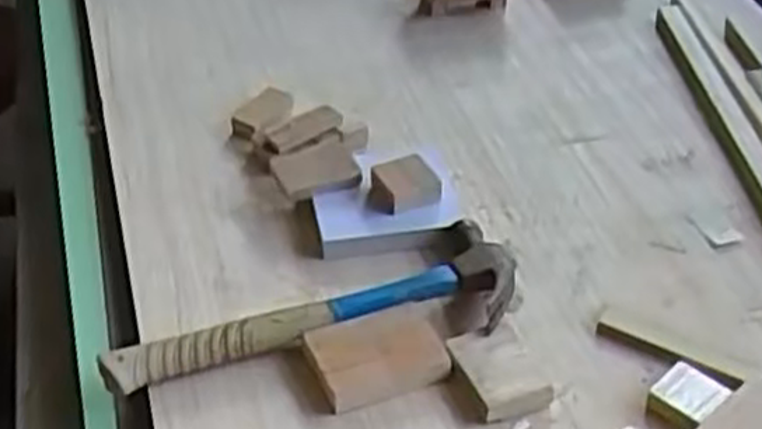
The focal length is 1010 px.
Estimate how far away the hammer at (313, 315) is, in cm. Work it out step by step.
Edge pixels: (116, 394), (511, 252)
Physical span across the view ≈ 28.8 cm
Span in the image = √((511 - 116)² + (394 - 252)²) = 420 px
Depth = focal length · physical span / span in the image = 1010 · 28.8 / 420 = 69.3 cm
